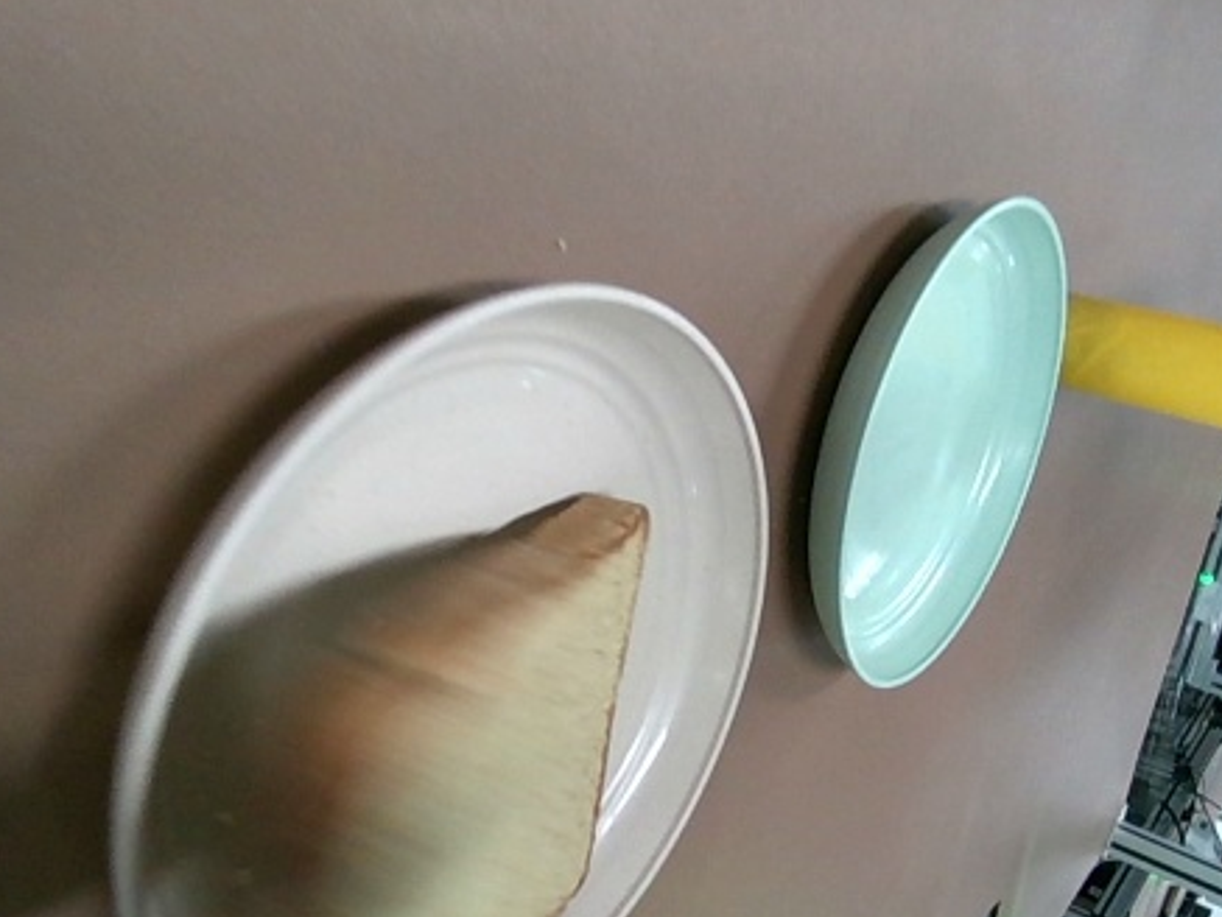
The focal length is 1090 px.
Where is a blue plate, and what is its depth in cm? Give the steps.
Location: (949, 381)
Endpoints: (860, 675), (1006, 202)
Size in pixels = sqrt((1006 - 860)^2 + (675 - 202)^2) = 495 px
Real size ≈ 19.0 cm
Depth = focal length * real size / size in pixels = 1090 * 19.0 / 495 = 41.8 cm
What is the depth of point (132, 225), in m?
0.173
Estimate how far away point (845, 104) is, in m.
0.331
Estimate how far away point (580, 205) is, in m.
0.254
